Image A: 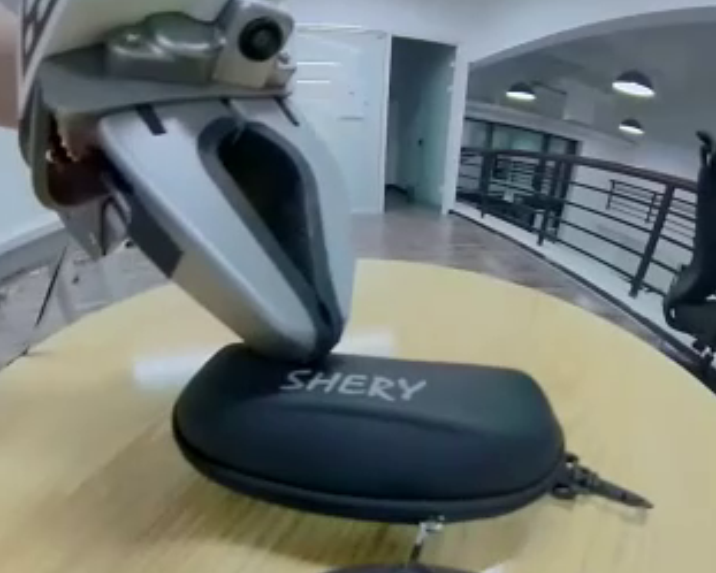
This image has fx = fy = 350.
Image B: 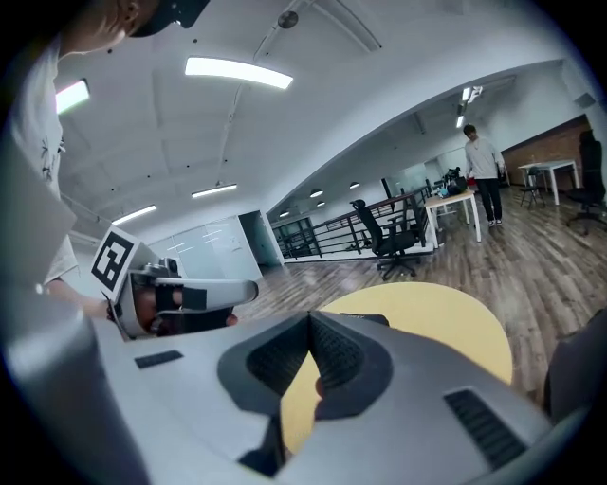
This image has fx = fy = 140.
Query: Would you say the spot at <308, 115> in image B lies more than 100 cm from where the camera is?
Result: yes
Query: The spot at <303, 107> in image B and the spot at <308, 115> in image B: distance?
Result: Best guess: 21.0 cm.
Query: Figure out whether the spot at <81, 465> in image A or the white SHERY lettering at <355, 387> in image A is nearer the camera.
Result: The white SHERY lettering at <355, 387> in image A is nearer.
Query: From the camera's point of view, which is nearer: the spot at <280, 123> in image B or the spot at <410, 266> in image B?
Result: Pretty sure it's the spot at <410, 266> in image B.
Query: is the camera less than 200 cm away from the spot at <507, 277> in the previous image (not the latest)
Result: no
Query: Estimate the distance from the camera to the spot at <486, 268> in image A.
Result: Depth: 281.3 cm.
